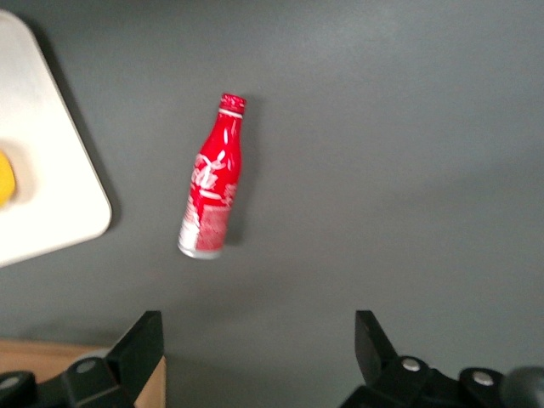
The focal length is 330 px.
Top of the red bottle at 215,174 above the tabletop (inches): 2.1
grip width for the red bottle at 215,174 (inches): 1.9
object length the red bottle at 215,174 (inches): 7.3
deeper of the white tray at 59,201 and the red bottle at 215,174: white tray
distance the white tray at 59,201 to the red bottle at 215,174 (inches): 8.6
